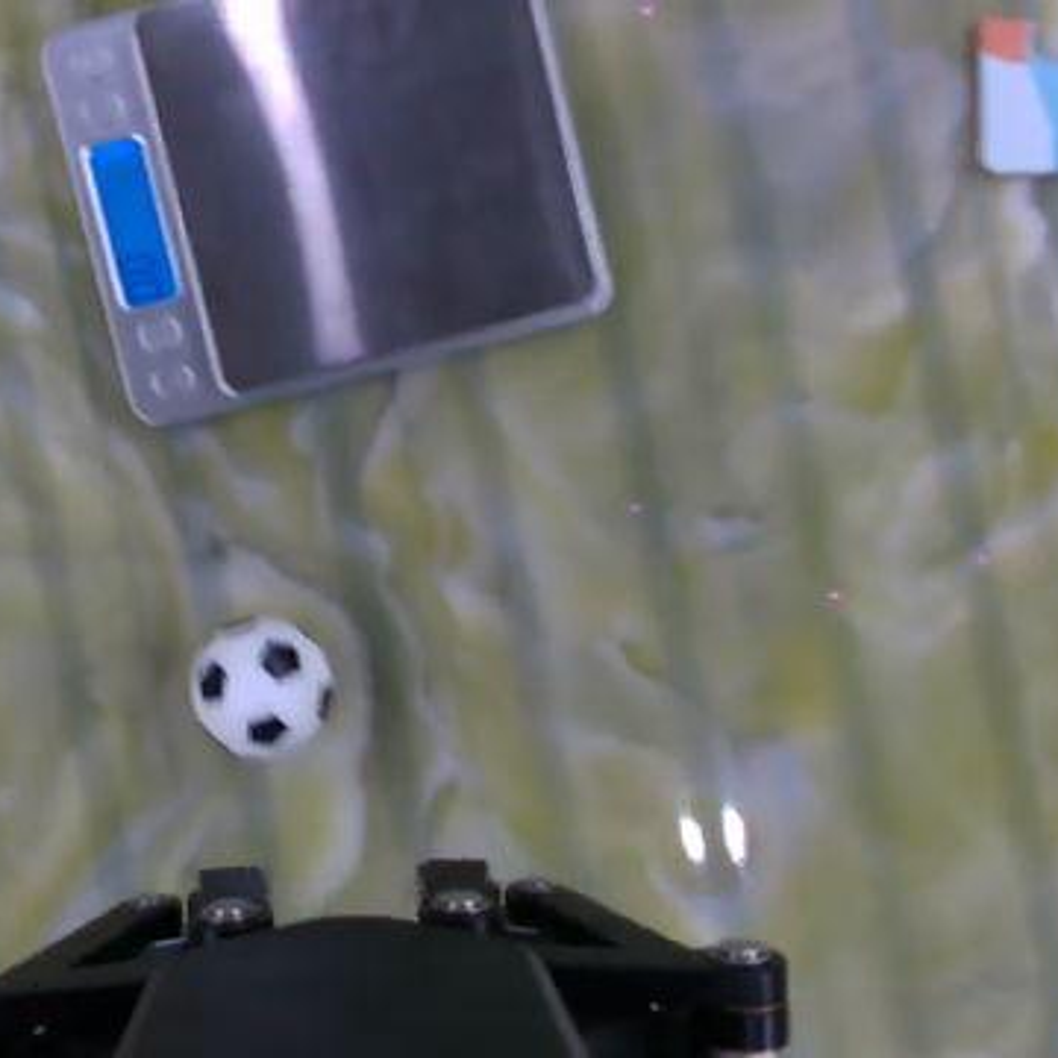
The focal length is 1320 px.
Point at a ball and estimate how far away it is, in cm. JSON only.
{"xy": [263, 665], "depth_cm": 32.7}
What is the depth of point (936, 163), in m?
0.35
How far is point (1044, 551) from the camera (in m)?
0.35
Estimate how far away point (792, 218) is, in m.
0.35
